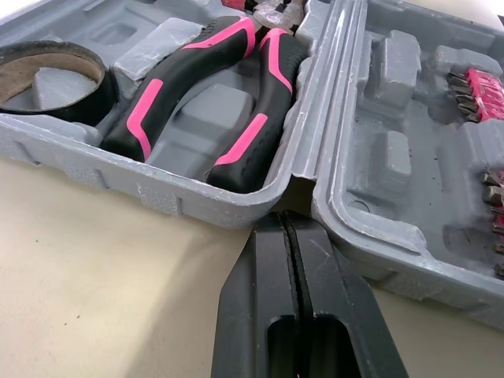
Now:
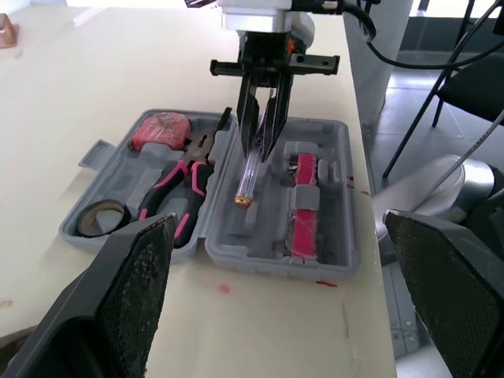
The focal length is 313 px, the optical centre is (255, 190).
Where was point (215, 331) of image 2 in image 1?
out of view
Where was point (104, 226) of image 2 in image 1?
[47, 99]
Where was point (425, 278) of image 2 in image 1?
on the gripper
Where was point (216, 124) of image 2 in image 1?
out of view
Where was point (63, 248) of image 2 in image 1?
out of view
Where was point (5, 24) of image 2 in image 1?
out of view
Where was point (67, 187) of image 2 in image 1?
out of view
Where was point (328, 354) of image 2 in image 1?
out of view
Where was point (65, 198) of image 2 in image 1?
out of view
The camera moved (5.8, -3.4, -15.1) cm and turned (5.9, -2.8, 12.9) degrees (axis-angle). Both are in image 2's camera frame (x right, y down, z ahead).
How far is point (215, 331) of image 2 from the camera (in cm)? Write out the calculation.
Match in image 1: out of view, so can't triangulate
Estimated depth ≈ 20.5 cm
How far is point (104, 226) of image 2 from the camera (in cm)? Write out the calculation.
Match in image 1: (47, 99)
Lens distortion: small
Without the rotation = (47, 99) rotated by (-5.9, 2.8, -12.9) degrees = (61, 179)
Disparity in y = 179 − 226 = -47 px
Pixels from centre = 179 − 190 = -11 px
Depth = (focal length × move down − pixels from centre × move ahead) / disparity = (313 × (-3.4) − (-11) × (-15.1)) / (-47) = (-1064.2 − 166.1) / (-47) = -1230.3 / (-47) = 26.2 cm
